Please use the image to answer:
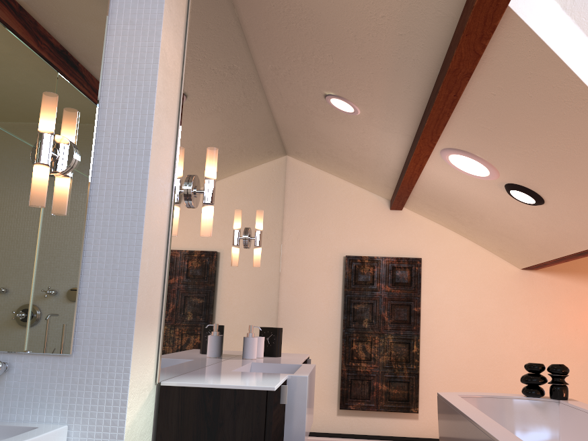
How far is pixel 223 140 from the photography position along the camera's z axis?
2708mm

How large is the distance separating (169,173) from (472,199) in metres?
2.56

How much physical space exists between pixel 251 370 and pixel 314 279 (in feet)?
7.64

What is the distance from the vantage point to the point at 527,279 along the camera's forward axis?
195 inches

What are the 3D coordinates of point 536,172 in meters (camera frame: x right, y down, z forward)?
(1.23, -0.24, 3.00)

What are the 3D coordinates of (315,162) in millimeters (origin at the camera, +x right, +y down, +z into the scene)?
(183, -498, 5145)

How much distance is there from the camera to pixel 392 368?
4880 millimetres

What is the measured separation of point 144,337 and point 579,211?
2.43m

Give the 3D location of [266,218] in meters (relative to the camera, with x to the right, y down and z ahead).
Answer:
(-0.19, -0.02, 4.18)

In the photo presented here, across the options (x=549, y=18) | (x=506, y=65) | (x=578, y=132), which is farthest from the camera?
(x=578, y=132)

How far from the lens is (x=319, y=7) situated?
8.27 ft

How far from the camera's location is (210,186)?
2.17 m

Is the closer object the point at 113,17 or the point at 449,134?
the point at 113,17

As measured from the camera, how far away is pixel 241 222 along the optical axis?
322cm

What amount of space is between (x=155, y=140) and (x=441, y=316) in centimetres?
372

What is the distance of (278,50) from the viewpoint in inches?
124

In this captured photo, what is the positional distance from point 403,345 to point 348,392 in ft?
1.96

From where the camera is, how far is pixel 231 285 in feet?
9.77

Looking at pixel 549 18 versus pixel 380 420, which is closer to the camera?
pixel 549 18

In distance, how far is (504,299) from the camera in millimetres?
4952

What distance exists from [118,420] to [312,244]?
3613 millimetres

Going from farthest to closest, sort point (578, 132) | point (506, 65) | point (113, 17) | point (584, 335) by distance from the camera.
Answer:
point (584, 335) → point (578, 132) → point (506, 65) → point (113, 17)

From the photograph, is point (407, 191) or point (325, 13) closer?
point (325, 13)
